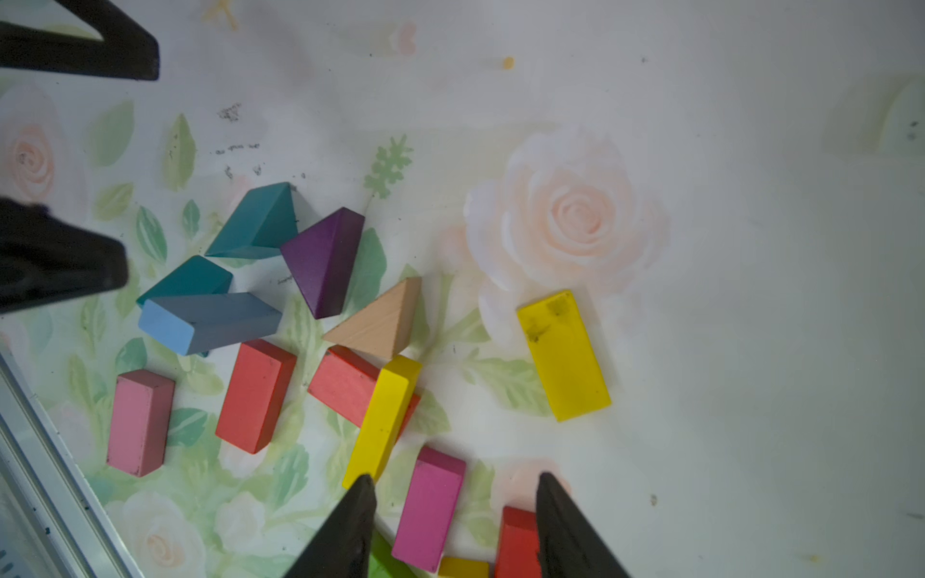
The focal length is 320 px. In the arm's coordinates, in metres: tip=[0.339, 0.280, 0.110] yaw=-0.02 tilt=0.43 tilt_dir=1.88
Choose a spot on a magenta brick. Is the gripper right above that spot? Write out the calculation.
Magenta brick: at (431, 506)
Going straight down, the gripper lands at: (480, 382)
Gap right in the image ~ -0.027 m
Gap up in the image ~ -0.065 m
Image right, in the arm's axes = (cos(yaw), sin(yaw)) = (cos(-0.02), sin(-0.02)) = (1.000, -0.020)
Image up, in the arm's axes = (-sin(yaw), cos(yaw)) = (0.020, 1.000)
Move = gap right * image right + gap up * image up = -0.027 * (1.000, -0.020) + (-0.065) * (0.020, 1.000) = (-0.028, -0.064) m
Target = tip + move = (0.339, 0.280) + (-0.028, -0.064) = (0.311, 0.216) m
Length of the move = sqrt((-0.028)**2 + (-0.064)**2) = 0.070 m
Lined up (within 0.02 m)? 0.070 >= 0.02, so no
